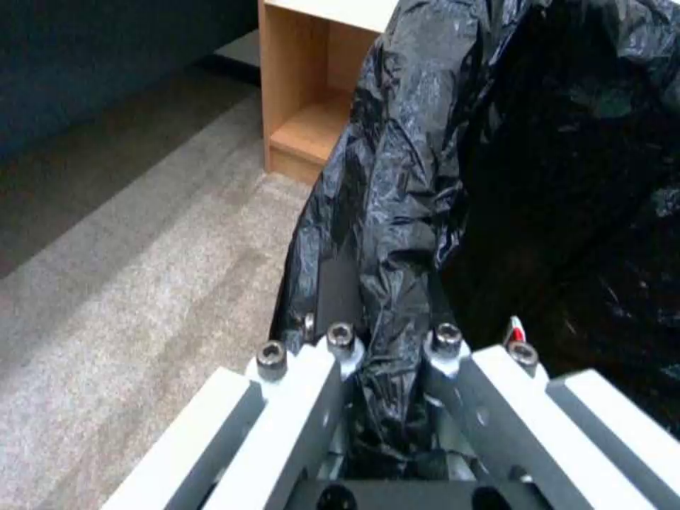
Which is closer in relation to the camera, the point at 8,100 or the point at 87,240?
the point at 8,100

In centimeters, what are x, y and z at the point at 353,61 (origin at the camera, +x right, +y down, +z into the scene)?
(3.5, -38.5, 92.3)

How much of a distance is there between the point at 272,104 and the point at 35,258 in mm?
480

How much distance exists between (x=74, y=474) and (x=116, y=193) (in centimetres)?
45.2

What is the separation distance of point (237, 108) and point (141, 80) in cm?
43.0

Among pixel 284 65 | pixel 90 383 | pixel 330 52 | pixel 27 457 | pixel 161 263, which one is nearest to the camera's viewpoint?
pixel 27 457

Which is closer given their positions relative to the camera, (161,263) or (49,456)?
(49,456)

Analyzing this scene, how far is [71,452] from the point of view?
0.407m

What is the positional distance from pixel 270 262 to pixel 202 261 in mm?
120

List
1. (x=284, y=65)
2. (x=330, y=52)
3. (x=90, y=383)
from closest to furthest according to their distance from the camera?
(x=90, y=383) → (x=284, y=65) → (x=330, y=52)

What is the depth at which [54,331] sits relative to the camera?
1.649ft

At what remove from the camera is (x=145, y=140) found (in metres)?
0.844

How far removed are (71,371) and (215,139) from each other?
1.756 feet

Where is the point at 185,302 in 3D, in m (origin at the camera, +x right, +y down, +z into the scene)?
(-0.251, 0.060, 0.559)

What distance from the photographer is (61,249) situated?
0.601 metres

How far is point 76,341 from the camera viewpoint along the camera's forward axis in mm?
497

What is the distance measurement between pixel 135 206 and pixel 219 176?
0.581 ft

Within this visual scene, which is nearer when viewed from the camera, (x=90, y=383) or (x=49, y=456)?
(x=49, y=456)

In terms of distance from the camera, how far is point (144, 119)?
0.906 meters

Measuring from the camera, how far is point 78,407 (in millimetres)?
439

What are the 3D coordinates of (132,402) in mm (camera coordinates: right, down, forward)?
(-274, 148, 450)

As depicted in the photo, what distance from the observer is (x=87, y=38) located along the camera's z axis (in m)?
0.472

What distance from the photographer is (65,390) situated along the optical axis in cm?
45.1
